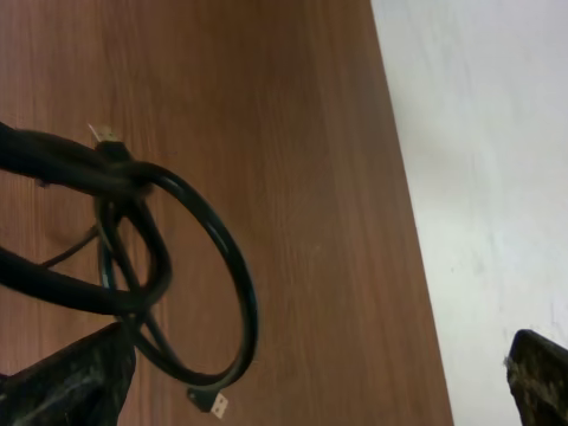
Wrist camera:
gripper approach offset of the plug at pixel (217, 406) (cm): 20.3
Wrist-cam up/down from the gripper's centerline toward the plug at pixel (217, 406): down
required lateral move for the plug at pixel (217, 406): left
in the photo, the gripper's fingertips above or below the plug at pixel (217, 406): above
